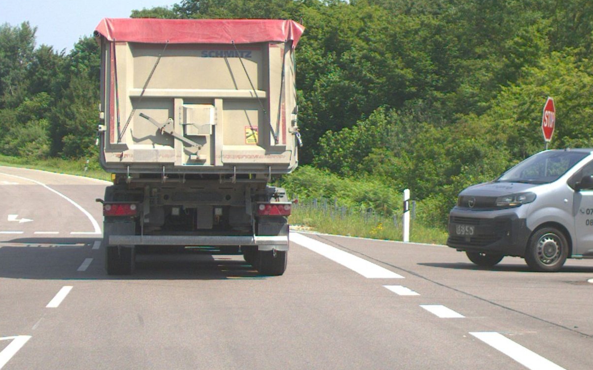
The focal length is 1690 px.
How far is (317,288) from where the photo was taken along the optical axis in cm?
2023

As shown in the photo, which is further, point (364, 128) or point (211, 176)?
point (364, 128)

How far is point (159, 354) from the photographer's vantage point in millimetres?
13181

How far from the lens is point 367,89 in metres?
74.0

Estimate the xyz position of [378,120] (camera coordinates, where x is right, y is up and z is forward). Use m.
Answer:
(3.27, 2.53, 67.55)

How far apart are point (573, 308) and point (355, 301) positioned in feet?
7.73

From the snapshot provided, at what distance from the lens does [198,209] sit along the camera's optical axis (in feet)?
71.3

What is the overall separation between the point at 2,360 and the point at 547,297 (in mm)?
8435

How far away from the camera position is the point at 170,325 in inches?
621

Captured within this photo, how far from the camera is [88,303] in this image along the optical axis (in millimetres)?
18128

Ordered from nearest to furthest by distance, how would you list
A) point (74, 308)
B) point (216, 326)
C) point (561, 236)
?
point (216, 326), point (74, 308), point (561, 236)

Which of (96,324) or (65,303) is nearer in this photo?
(96,324)

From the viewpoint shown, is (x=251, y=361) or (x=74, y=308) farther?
(x=74, y=308)

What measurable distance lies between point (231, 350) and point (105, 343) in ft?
3.78

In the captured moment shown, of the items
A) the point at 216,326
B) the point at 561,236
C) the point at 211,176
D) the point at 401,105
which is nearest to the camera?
the point at 216,326

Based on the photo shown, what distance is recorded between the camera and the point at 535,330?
15.4 metres

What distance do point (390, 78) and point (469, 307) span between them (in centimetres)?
5320

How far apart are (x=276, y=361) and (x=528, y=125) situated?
3833cm

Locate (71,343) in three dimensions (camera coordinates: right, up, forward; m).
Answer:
(-1.91, -1.34, 14.31)

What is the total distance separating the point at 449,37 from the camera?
2822 inches

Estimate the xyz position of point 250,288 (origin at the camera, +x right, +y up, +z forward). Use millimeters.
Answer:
(-544, -1233, 20144)

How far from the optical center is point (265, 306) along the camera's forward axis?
17.7 meters

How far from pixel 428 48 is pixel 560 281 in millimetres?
50358
